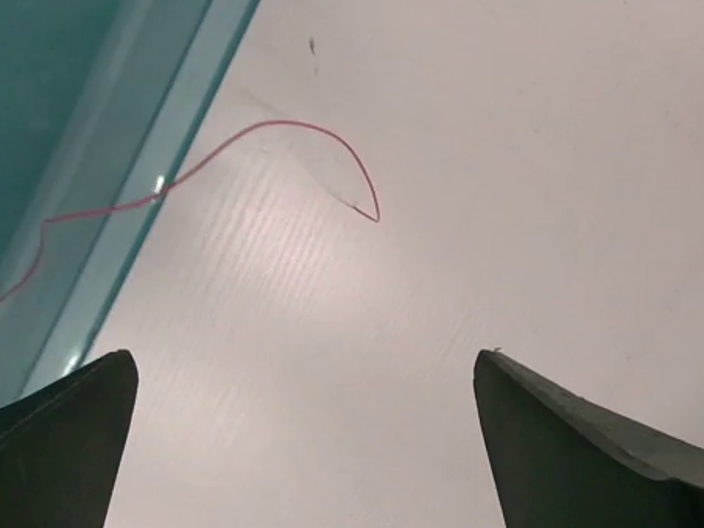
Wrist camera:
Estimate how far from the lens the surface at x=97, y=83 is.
~25.0 cm
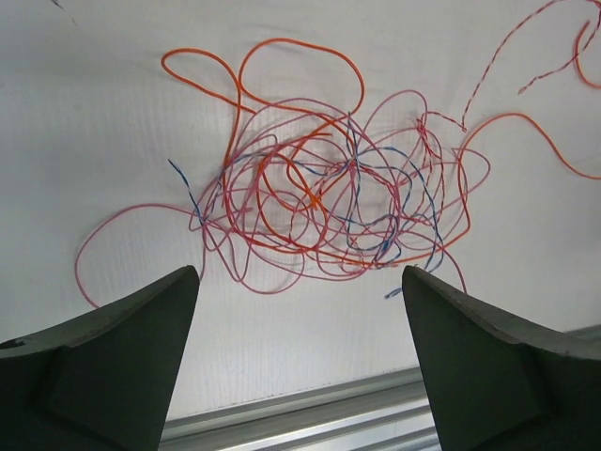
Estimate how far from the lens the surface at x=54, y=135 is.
~20.7 cm
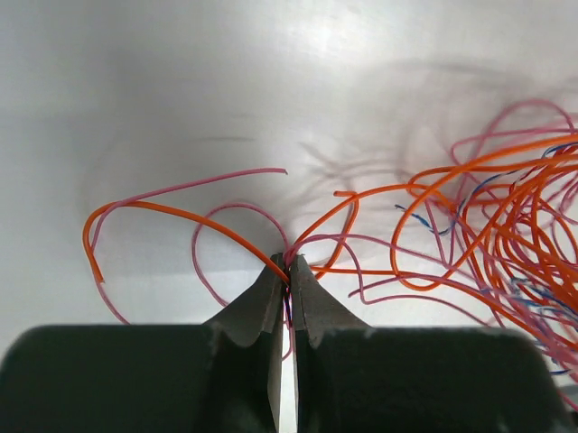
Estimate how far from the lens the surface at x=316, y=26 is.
~10.3 cm
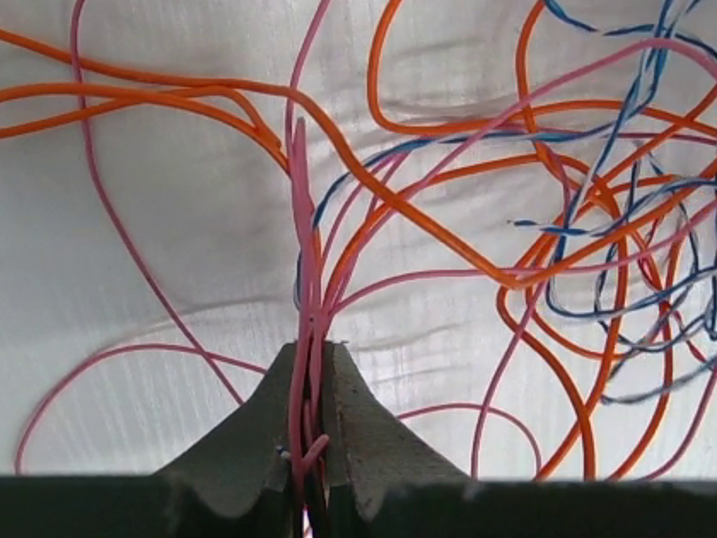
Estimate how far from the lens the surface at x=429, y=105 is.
~14.6 cm
